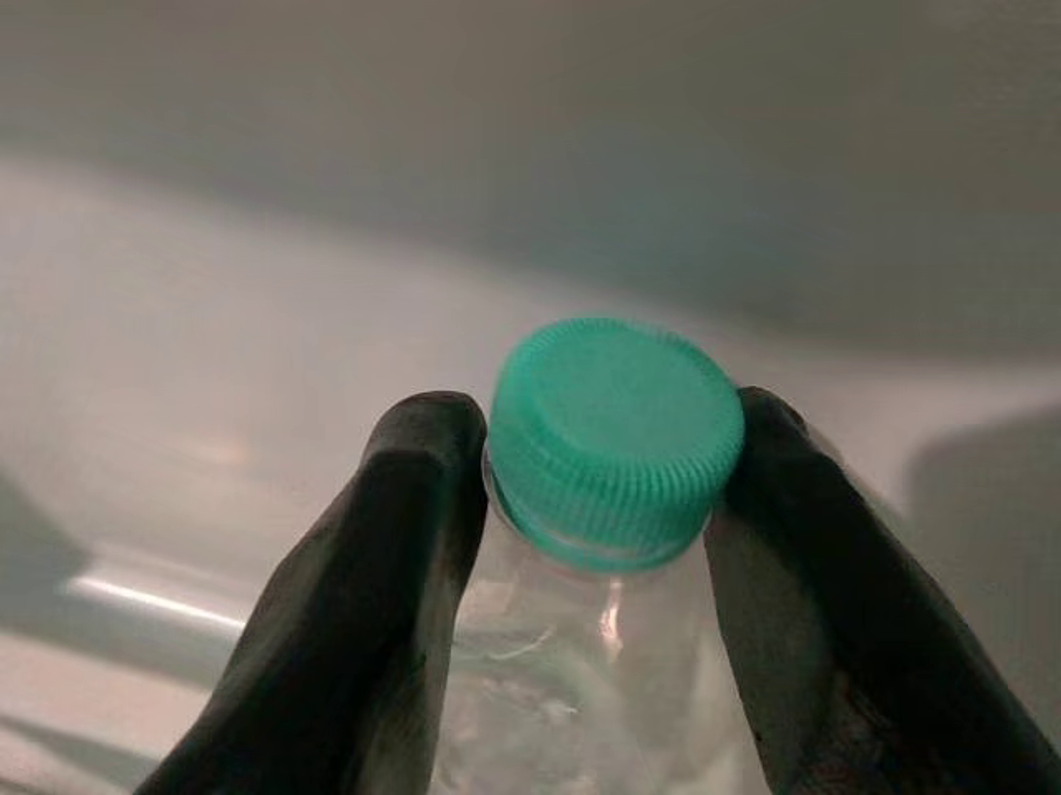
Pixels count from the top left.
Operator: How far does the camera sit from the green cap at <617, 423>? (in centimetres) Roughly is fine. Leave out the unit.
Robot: 8
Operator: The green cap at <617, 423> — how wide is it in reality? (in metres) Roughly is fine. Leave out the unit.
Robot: 0.03
